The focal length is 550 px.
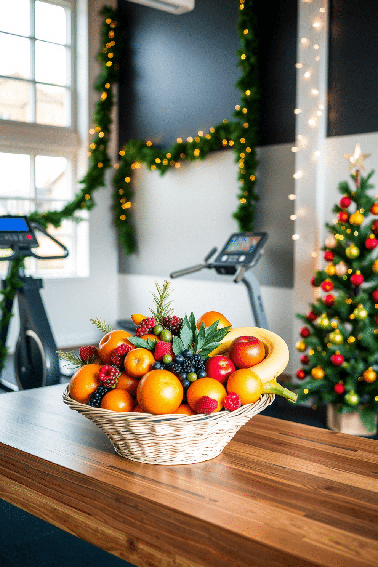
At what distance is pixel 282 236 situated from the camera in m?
4.52

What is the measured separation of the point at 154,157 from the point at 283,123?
156 cm

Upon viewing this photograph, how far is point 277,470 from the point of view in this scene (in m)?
1.03

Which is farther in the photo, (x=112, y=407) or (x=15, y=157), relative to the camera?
(x=15, y=157)

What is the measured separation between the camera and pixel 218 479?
3.25 feet

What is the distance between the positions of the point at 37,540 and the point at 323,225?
3.19 meters

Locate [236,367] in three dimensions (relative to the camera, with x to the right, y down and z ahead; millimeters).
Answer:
(101, 178, 1161)

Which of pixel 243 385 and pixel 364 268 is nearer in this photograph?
pixel 243 385

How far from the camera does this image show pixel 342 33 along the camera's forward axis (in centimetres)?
394

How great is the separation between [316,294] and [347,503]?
325 centimetres

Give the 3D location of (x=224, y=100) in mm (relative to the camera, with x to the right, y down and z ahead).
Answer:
(318, -1648, 4938)

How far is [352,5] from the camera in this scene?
387 cm

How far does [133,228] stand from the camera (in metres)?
6.10

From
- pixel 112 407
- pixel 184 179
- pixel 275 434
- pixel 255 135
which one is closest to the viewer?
pixel 112 407

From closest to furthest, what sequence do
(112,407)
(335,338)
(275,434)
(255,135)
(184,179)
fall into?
(112,407)
(275,434)
(335,338)
(255,135)
(184,179)

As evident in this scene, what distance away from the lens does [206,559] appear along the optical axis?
82 cm

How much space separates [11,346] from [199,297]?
196 cm

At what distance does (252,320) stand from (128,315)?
1872mm

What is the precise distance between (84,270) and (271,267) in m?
2.35

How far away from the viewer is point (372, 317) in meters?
3.12

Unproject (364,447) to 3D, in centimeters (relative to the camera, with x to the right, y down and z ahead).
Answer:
(38, 35, 118)

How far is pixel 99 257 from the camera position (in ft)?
20.1

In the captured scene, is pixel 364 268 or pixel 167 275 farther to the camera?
pixel 167 275
